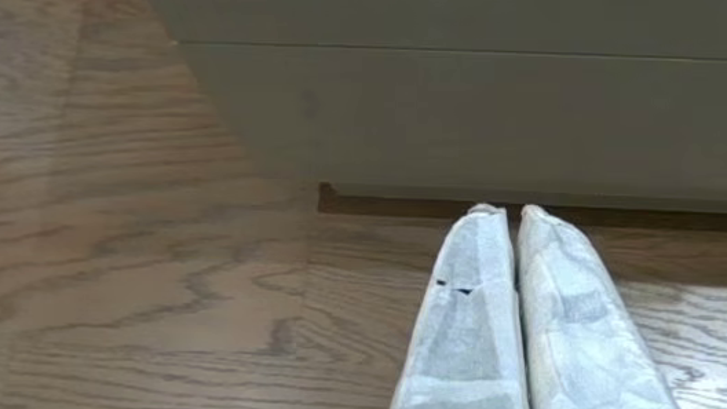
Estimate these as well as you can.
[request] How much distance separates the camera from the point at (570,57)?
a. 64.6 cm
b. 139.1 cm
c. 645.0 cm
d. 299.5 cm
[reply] a
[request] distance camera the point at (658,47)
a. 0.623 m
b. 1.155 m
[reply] a
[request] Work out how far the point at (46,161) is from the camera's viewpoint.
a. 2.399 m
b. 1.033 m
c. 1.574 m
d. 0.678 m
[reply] b
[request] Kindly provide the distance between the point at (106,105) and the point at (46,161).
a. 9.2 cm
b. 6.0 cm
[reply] a
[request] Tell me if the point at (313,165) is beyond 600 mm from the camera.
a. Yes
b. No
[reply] a
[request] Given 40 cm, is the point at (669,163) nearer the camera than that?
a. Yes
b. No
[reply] b
